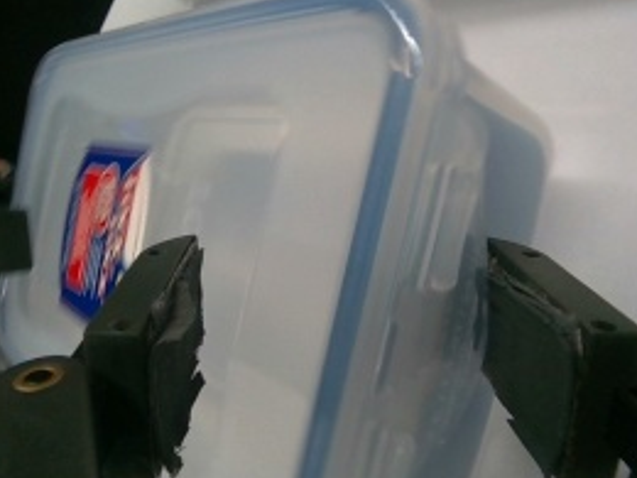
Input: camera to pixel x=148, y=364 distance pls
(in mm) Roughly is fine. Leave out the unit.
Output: 67
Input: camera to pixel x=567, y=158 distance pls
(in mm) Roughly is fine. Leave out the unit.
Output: 153
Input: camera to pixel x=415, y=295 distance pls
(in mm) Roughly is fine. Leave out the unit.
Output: 86
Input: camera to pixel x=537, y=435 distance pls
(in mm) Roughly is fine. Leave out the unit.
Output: 81
